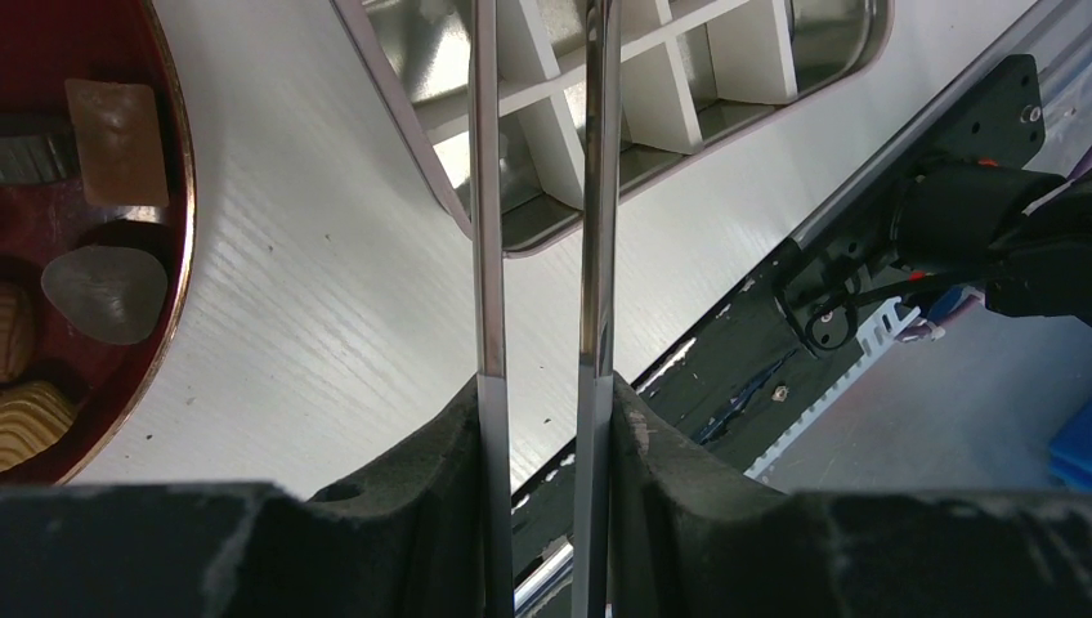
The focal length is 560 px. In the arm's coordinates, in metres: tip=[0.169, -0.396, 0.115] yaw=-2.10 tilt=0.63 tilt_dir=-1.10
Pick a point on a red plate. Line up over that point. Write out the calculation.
Red plate: at (97, 39)
Spot straight below the gripper: (459, 274)
Error right in the image: about -0.105 m
Error up in the image: about 0.089 m
Image right, in the arm's axes = (cos(yaw), sin(yaw)) = (cos(-2.10), sin(-2.10)) = (-0.505, -0.863)
Image up, in the arm's axes = (-sin(yaw), cos(yaw)) = (0.863, -0.505)
Move = error right * image right + error up * image up = -0.105 * (-0.505, -0.863) + 0.089 * (0.863, -0.505) = (0.130, 0.046) m
New position = tip + move = (0.169, -0.396) + (0.130, 0.046) = (0.299, -0.350) m
Distance to move = sqrt(0.130^2 + 0.046^2) = 0.138 m
Lined up already (within 0.02 m)? 0.138 >= 0.02, so no
